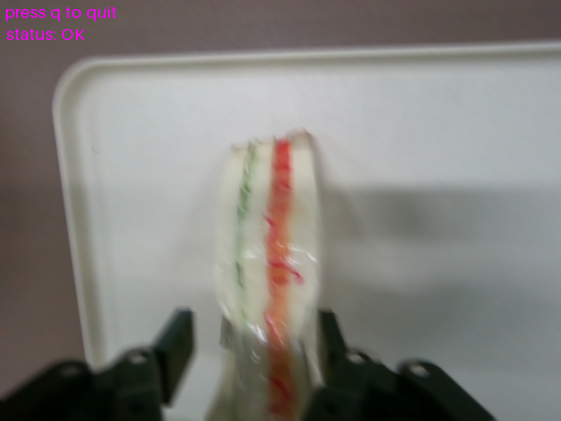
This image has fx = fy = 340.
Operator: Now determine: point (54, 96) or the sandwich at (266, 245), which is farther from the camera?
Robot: point (54, 96)
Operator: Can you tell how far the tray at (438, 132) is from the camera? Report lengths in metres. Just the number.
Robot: 0.180
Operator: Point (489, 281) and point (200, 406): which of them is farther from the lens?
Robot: point (200, 406)
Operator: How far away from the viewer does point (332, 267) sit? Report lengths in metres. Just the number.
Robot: 0.205
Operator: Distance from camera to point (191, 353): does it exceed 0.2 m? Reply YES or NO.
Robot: NO
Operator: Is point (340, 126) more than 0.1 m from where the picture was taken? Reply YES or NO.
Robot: YES
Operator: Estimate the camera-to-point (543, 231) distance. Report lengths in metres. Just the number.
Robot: 0.181
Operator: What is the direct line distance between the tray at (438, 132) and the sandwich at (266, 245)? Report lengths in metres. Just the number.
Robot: 0.112
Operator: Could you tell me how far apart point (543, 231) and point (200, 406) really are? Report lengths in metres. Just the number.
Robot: 0.245
